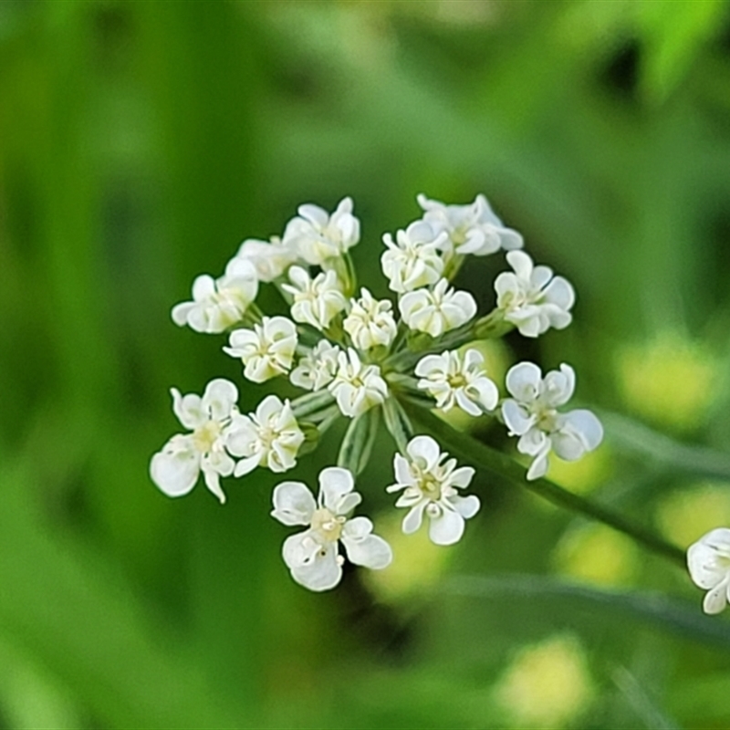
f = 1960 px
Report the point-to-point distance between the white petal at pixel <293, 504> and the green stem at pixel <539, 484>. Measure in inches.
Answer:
0.3
